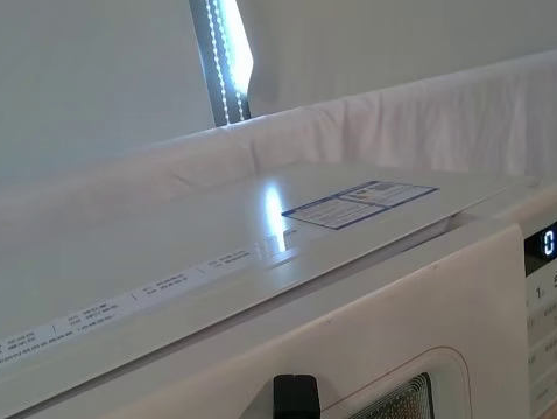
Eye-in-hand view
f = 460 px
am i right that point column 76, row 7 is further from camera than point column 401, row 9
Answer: No.
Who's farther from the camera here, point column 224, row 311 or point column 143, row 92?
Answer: Point column 143, row 92.
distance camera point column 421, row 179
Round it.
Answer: 35 centimetres.
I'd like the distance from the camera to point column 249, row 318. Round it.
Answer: 19 centimetres.
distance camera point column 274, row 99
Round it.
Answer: 82 centimetres.
